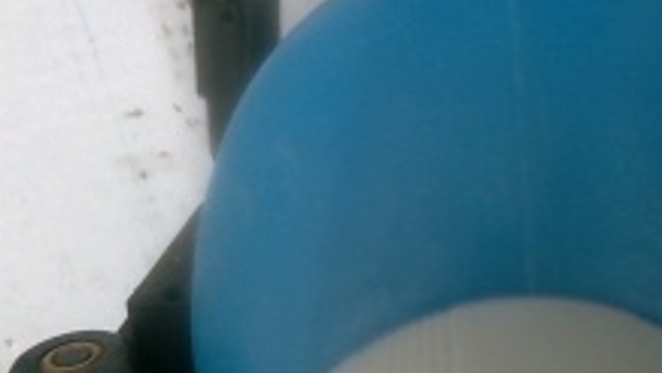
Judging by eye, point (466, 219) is 0.076 meters from the camera.
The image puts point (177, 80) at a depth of 0.323 meters.
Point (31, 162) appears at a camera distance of 0.354 meters.
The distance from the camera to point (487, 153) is 0.077 meters.
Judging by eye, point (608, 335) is 0.064 meters from the camera.
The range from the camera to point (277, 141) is 0.085 meters.
